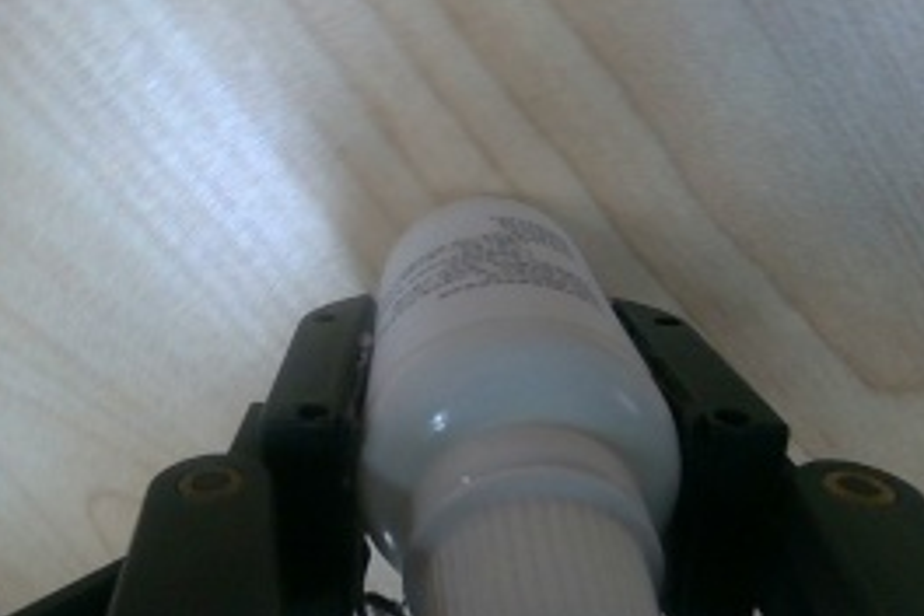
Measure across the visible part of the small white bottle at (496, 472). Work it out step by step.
Real span: about 3.1 cm
Endpoints: (362, 472), (680, 472)
Apparent span = 680 - 362 = 318 px
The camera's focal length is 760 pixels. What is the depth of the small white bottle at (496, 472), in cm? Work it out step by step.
Distance from the camera = focal length * real span / apparent span = 760 * 3.1 / 318 = 7.4 cm
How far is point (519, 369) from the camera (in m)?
0.070
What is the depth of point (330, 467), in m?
0.076
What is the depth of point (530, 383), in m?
0.070
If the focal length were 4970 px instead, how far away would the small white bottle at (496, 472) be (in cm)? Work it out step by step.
Distance from the camera = focal length * real span / apparent span = 4970 * 3.1 / 318 = 48.4 cm
